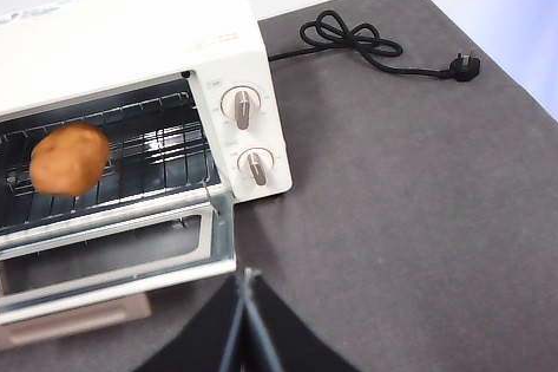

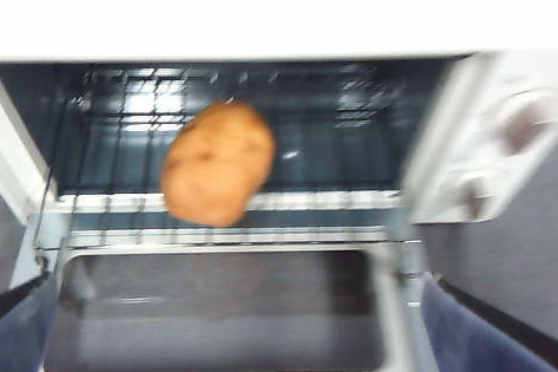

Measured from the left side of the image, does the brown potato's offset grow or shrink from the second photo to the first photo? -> shrink
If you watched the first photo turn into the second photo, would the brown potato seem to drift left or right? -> right
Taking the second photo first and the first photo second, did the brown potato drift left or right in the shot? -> left
